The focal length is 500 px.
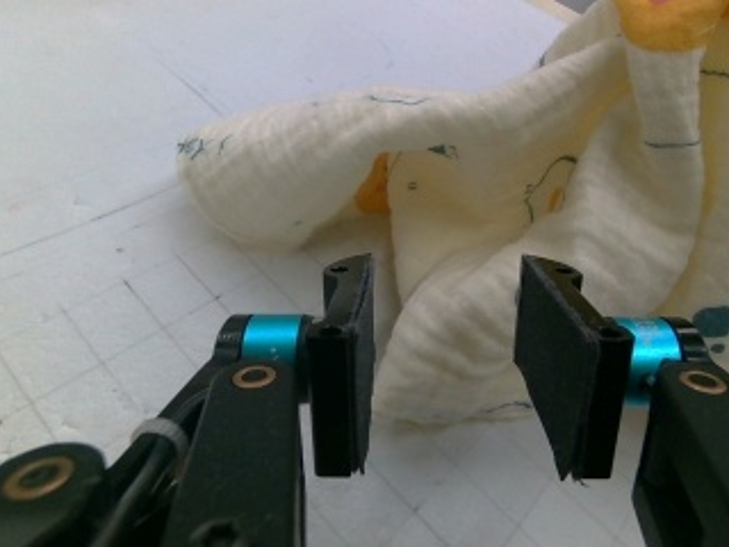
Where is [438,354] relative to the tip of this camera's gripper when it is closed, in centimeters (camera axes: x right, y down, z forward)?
(0.3, 1.5, 2.1)

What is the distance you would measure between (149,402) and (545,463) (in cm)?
12.1

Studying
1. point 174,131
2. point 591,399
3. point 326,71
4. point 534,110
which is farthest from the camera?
point 326,71

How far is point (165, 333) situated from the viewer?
161mm

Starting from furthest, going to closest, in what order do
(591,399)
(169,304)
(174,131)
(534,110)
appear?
1. (174,131)
2. (169,304)
3. (534,110)
4. (591,399)

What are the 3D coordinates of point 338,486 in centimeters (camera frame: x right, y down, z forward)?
(-0.7, 6.0, 13.9)

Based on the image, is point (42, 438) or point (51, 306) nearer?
point (42, 438)

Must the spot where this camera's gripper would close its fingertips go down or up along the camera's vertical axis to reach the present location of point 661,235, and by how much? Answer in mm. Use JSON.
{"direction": "up", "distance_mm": 18}

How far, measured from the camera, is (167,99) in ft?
0.791

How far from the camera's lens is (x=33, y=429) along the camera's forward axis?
137 mm

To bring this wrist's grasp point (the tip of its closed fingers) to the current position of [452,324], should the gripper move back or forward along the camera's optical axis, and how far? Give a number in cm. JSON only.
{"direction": "forward", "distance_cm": 1.9}

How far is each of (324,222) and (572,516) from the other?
13.6 cm

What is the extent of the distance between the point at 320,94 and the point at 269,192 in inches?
4.64

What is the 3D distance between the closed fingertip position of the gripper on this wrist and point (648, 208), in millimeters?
69

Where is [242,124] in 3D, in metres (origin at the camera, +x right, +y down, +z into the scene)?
(-0.042, -0.052, 0.176)

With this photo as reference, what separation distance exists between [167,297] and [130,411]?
0.041 meters

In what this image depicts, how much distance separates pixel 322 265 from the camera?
0.190 meters

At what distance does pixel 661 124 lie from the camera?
0.384ft

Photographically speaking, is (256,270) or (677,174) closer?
(677,174)

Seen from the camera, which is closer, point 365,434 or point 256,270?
point 365,434

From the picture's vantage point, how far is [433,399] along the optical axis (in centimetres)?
14.5

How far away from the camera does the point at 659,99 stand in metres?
0.112

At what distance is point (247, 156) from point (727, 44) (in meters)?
0.140

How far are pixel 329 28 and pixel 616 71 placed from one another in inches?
8.94

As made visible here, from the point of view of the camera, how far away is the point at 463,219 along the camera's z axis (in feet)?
0.562

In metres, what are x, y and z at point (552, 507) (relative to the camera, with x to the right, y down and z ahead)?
(0.056, 0.070, 0.144)

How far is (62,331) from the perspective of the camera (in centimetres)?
15.6
